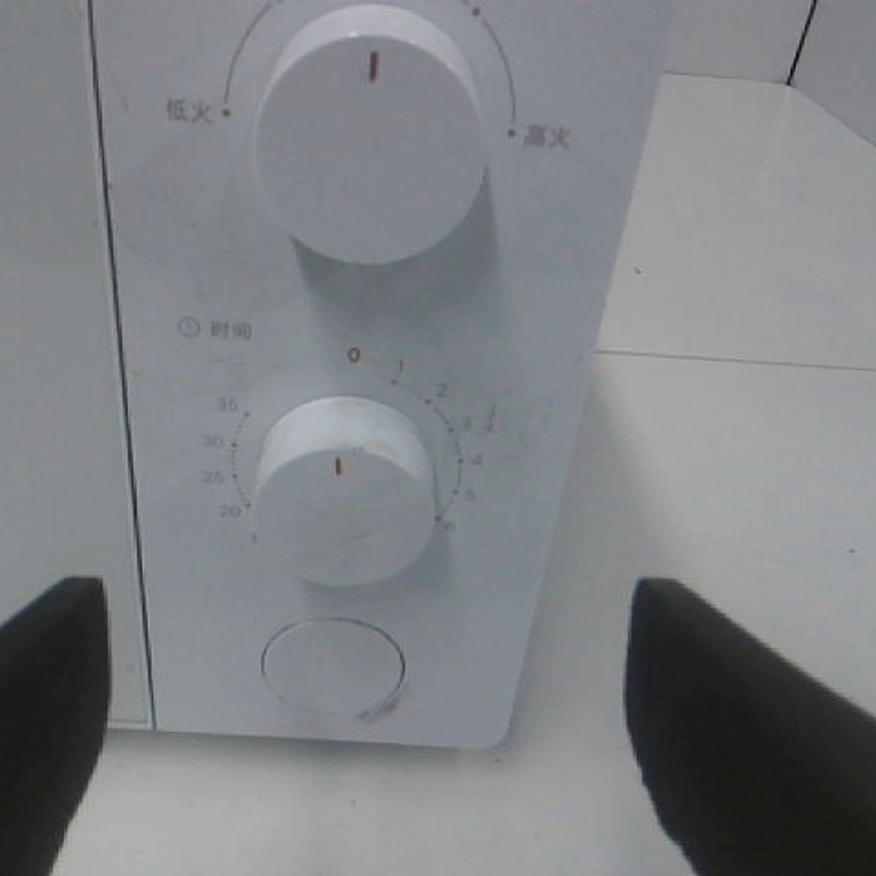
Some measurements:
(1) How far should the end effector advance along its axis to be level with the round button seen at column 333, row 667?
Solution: The axial distance from the jaws to the round button seen at column 333, row 667 is 89 mm.
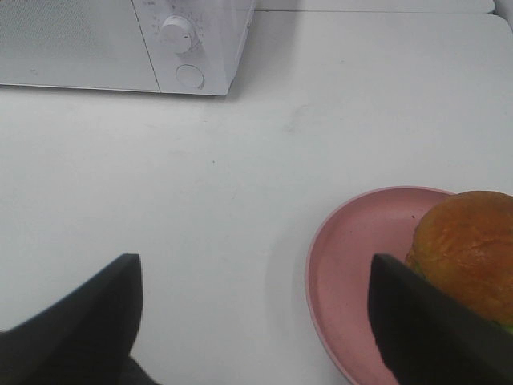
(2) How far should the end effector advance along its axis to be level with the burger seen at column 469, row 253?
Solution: The axial distance from the jaws to the burger seen at column 469, row 253 is 136 mm.
